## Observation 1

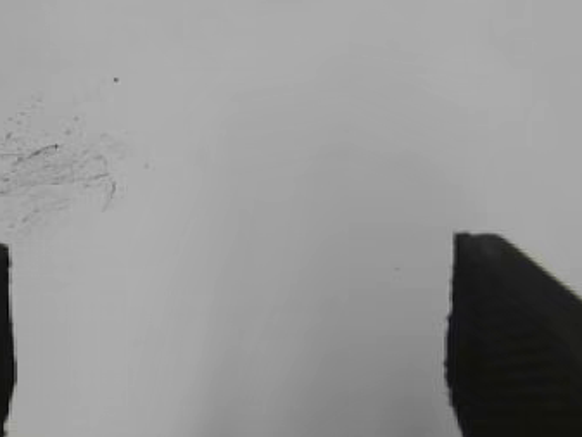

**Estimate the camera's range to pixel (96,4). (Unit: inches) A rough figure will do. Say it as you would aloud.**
seventeen inches

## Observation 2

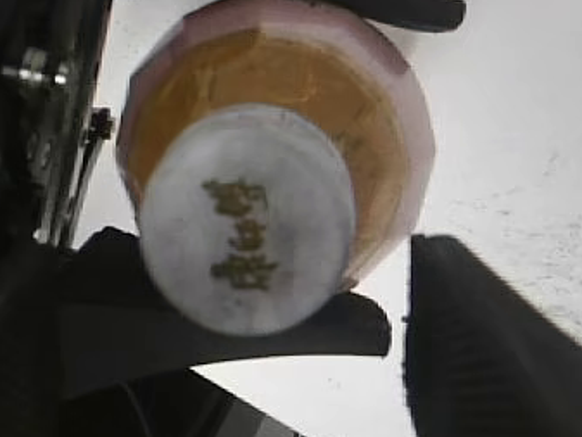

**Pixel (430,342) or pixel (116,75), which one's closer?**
pixel (430,342)

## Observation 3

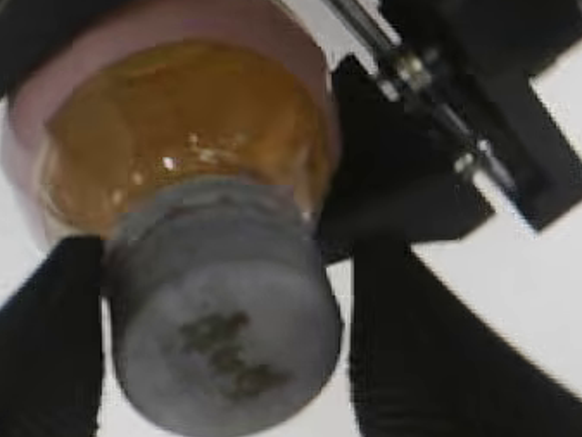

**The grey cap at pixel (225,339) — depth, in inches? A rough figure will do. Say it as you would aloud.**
four inches

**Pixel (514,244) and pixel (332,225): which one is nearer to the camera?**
pixel (332,225)

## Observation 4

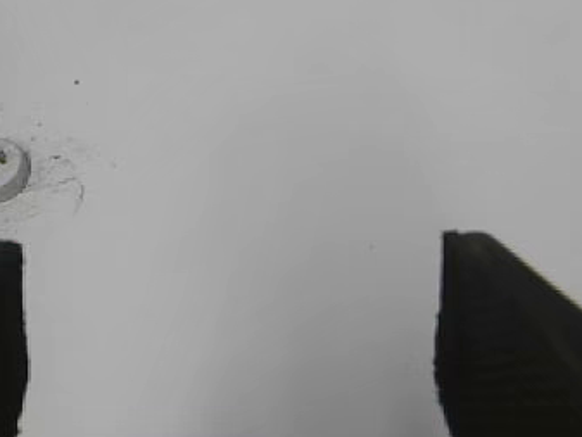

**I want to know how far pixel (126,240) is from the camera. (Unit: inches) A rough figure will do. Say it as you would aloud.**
fifteen inches

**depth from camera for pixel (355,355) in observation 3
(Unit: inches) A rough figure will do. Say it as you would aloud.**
five inches

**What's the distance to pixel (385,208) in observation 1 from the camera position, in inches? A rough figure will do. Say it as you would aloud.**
fifteen inches

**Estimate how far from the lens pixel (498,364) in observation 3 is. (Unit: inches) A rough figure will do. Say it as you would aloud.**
three inches

